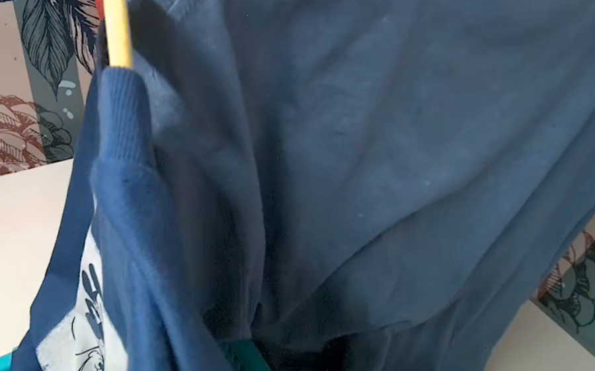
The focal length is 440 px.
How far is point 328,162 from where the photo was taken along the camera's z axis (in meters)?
0.277

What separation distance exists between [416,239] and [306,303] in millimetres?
87

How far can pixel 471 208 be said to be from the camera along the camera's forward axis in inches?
14.22

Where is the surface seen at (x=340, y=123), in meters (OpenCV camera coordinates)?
(0.019, -0.031, 0.265)

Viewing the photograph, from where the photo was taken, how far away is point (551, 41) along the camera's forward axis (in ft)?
0.991

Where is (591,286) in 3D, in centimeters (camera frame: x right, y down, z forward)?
(34.0, 11.9, 67.1)

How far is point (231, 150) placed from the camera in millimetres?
206

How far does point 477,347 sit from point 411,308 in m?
0.137

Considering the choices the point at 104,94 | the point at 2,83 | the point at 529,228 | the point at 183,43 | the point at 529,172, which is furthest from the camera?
the point at 2,83

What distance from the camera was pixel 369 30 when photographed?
9.46 inches

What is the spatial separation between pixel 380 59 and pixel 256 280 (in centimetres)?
13.1

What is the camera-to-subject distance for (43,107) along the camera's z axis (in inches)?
27.41

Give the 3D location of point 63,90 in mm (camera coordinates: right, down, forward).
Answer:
(-403, -157, 703)

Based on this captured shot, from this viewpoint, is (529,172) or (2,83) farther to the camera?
(2,83)

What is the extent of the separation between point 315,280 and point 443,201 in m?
0.099

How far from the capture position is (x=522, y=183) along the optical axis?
355mm

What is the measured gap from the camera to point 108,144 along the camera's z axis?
10.4cm

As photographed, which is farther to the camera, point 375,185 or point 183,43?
point 375,185

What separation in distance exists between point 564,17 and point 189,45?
0.710 ft

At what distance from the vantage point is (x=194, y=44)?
0.176 metres

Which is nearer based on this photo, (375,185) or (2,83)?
(375,185)

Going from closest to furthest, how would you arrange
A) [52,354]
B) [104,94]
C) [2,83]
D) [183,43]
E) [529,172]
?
1. [104,94]
2. [183,43]
3. [52,354]
4. [529,172]
5. [2,83]

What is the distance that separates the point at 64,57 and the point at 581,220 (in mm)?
685
